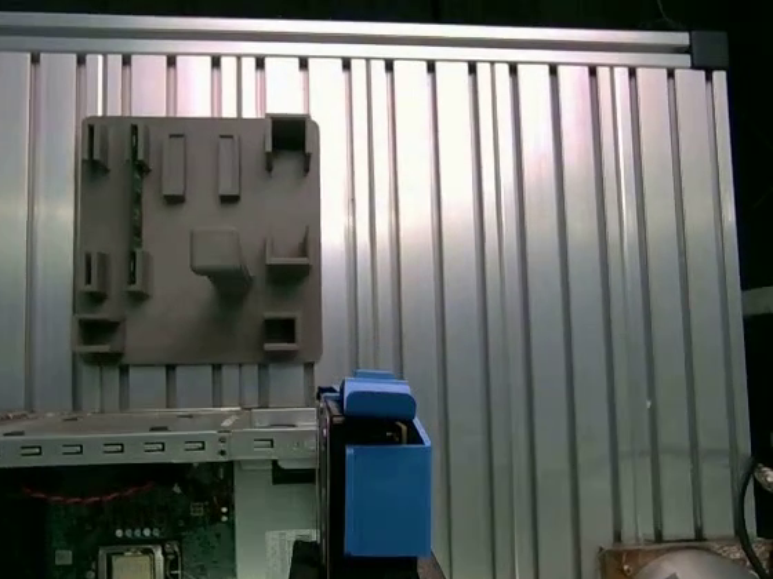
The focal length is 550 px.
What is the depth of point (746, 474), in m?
0.500
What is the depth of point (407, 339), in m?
0.489
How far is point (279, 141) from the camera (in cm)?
47.5
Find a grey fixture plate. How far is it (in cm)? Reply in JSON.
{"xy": [196, 239], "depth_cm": 33.4}
